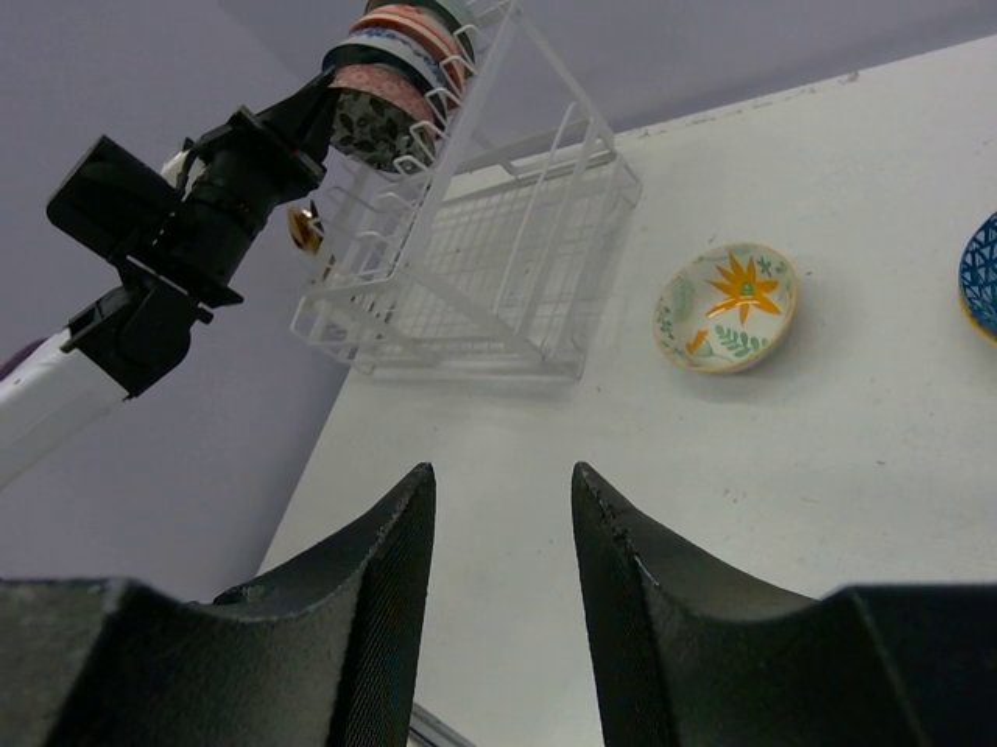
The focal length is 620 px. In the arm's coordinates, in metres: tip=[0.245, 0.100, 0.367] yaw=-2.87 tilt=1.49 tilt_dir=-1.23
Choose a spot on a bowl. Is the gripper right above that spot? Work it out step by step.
Bowl: pixel (725, 312)
Where the gripper would land: (873, 659)
Error right in the image: about -0.031 m
Error up in the image: about 0.290 m
Image right, in the arm's axes = (cos(yaw), sin(yaw)) = (cos(-2.87), sin(-2.87)) = (-0.963, -0.268)
Image up, in the arm's axes = (-sin(yaw), cos(yaw)) = (0.268, -0.963)
Move = error right * image right + error up * image up = -0.031 * (-0.963, -0.268) + 0.290 * (0.268, -0.963) = (0.108, -0.271) m
New position = tip + move = (0.245, 0.100) + (0.108, -0.271) = (0.353, -0.171) m
Length of the move = sqrt(0.108^2 + (-0.271)^2) = 0.292 m
Lined up (within 0.02 m)? 0.292 >= 0.02, so no
